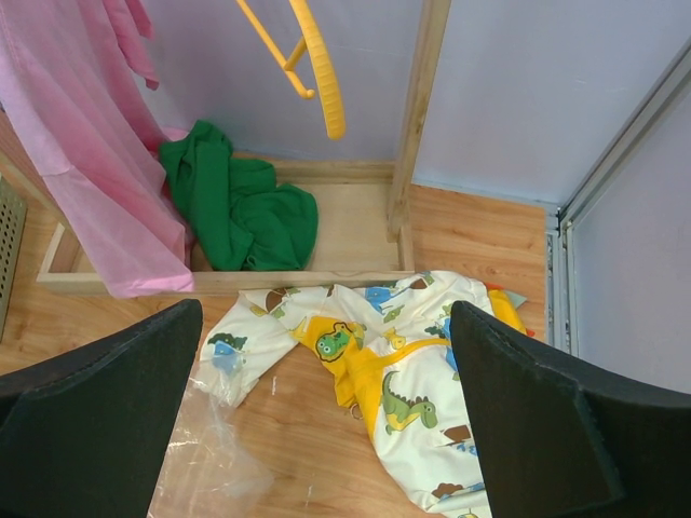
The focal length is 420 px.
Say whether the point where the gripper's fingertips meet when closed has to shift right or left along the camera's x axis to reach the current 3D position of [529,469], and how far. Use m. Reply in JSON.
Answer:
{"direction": "right", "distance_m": 0.046}

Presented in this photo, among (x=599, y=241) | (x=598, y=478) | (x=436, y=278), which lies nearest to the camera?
(x=598, y=478)

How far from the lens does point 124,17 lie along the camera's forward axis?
54.7cm

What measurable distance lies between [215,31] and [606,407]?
0.70 m

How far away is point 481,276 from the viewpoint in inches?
26.89

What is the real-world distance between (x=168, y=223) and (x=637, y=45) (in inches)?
23.76

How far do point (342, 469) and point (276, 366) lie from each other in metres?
0.17

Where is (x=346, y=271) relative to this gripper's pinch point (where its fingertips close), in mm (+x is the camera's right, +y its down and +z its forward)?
(12, 3, 482)

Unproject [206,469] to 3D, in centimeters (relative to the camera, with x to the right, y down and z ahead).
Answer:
(-16.2, 25.6, 49.9)

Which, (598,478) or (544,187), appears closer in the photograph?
(598,478)

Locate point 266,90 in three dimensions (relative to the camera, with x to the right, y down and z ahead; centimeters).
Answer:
(-12.6, -27.5, 69.3)

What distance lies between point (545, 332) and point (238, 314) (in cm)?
46.5

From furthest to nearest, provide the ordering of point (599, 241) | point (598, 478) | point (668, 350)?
point (599, 241), point (668, 350), point (598, 478)

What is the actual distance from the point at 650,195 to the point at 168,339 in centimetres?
63.9

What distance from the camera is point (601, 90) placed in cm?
57.6

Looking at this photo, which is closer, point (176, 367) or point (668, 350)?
point (176, 367)

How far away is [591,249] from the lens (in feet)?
2.23

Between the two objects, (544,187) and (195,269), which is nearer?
(195,269)

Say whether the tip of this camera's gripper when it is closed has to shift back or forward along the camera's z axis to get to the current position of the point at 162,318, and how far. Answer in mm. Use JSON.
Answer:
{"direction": "back", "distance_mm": 29}

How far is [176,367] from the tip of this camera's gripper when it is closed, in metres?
0.05

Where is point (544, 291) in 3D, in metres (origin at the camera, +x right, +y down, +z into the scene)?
(0.325, 0.057, 0.672)

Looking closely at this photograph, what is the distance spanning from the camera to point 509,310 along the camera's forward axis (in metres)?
0.61

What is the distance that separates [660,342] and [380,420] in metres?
0.34

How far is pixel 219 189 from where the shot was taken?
694 millimetres

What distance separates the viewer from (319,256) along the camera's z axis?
2.281 feet

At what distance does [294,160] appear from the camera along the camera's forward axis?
82.1cm

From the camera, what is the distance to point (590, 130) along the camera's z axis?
631 mm
